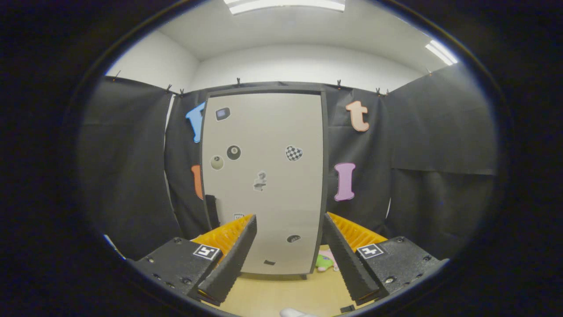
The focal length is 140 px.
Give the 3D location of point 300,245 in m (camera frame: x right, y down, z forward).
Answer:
(0.050, 0.334, 0.397)

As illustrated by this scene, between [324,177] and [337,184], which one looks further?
[337,184]

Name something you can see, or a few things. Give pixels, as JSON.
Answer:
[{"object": "cloth wall", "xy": [127, 176]}, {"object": "tabletop", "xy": [273, 295]}]

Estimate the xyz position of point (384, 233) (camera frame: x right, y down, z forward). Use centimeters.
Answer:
(85.9, 72.6, 83.6)

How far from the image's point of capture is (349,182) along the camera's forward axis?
36.54 inches

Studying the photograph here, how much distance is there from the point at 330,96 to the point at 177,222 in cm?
175.3

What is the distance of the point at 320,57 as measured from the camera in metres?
0.96

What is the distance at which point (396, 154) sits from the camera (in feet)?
2.77

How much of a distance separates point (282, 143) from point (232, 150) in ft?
0.48

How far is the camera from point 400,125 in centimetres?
78.3

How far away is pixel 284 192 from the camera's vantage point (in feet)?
1.29

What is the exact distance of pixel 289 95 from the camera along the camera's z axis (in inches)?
15.17

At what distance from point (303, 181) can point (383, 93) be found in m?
1.25

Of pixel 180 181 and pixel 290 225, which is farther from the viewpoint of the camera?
pixel 180 181

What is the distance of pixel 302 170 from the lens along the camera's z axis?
392 millimetres

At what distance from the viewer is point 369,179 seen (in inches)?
36.27

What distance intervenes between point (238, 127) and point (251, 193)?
22.3 centimetres
